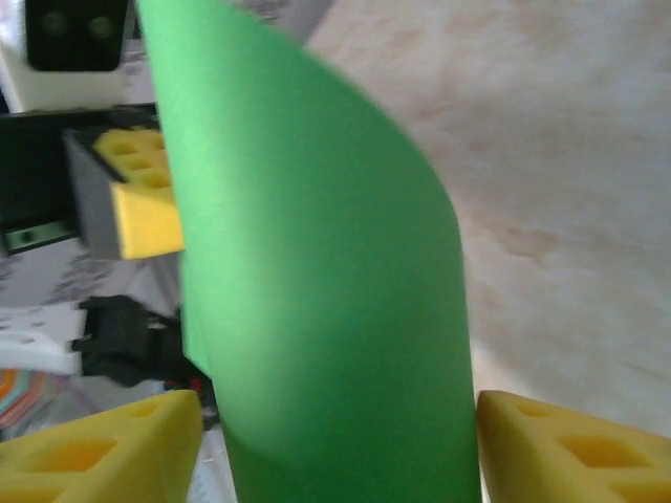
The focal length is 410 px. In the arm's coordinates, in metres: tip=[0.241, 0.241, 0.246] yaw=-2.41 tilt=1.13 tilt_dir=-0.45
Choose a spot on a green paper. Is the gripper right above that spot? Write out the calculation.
Green paper: pixel (325, 298)
Going straight down, the gripper lands at: (338, 411)
Gap right in the image ≈ 0.022 m (as if seen from straight overhead; perspective puts the point's pixel left of the landing spot)
Gap up in the image ≈ 0.011 m
Image right, in the arm's axes = (cos(yaw), sin(yaw)) = (cos(-2.41), sin(-2.41)) = (-0.744, -0.668)
Image up, in the arm's axes = (-sin(yaw), cos(yaw)) = (0.668, -0.744)
Move = gap right × image right + gap up × image up = 0.022 × (-0.744, -0.668) + 0.011 × (0.668, -0.744) = (-0.009, -0.023) m
New position = tip + move = (0.241, 0.241) + (-0.009, -0.023) = (0.232, 0.218) m
Distance to move = √((-0.009)² + (-0.023)²) = 0.025 m
Lined up (within 0.02 m)? 0.025 ≥ 0.02, so no
